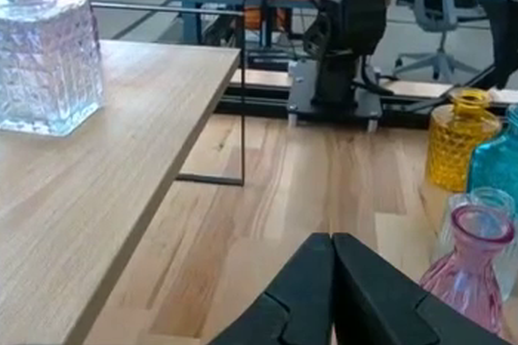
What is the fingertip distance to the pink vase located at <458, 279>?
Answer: 220 mm
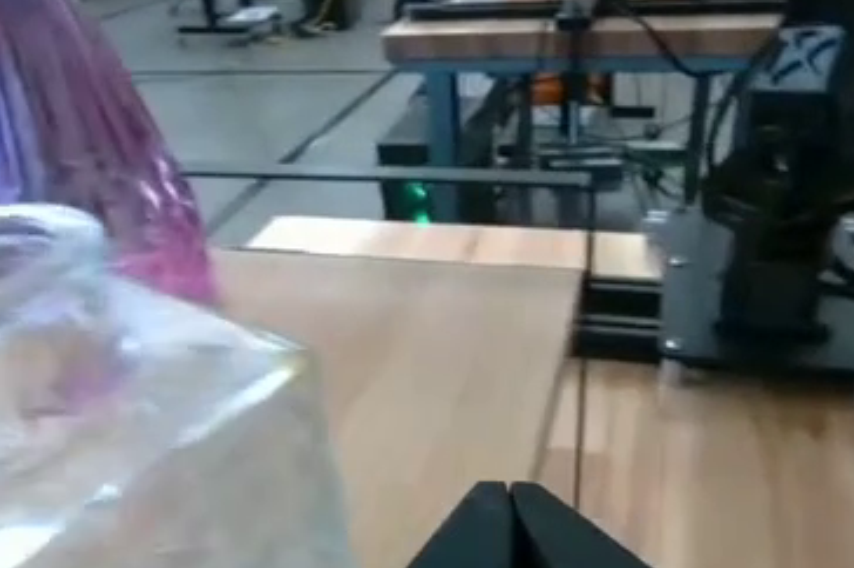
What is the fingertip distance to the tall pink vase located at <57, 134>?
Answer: 182 mm
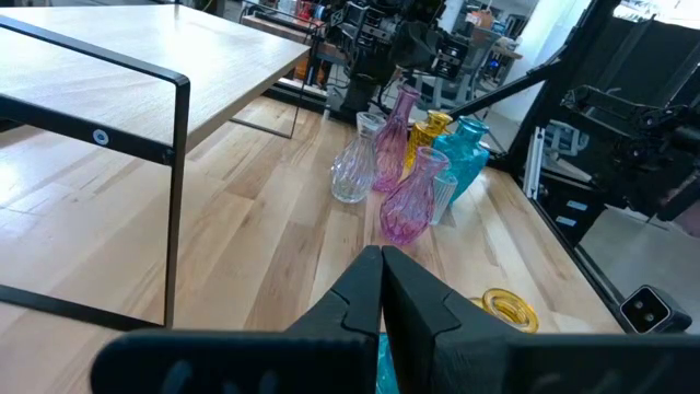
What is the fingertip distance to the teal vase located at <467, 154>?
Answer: 431 mm
